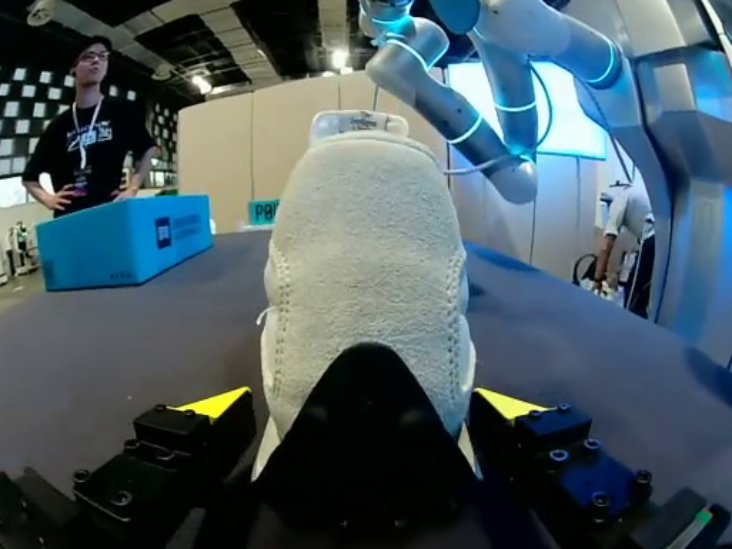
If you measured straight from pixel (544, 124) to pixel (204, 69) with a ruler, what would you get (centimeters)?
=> 599.4 centimeters
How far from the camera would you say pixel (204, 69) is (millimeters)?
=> 4288 millimeters
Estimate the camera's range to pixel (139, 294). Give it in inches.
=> 13.5 inches
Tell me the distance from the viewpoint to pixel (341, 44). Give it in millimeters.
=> 4181 millimeters
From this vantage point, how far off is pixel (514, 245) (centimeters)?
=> 228.2 centimeters
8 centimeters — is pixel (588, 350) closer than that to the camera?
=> no
